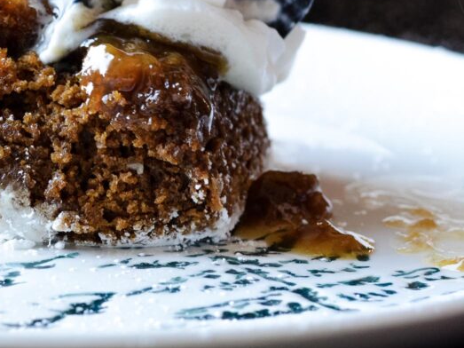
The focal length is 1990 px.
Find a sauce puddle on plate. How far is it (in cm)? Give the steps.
Location: (296, 218)
Edges: (247, 194), (371, 253)
Size in pixels = √((371 - 247)² + (253 - 194)²) = 137 px
Actual size ≈ 2.2 cm
Depth = focal length · actual size / size in pixels = 1990 · 2.2 / 137 = 32.0 cm
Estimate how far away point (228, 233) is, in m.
0.315
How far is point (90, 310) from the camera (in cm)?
28.1
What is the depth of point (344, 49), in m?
0.396
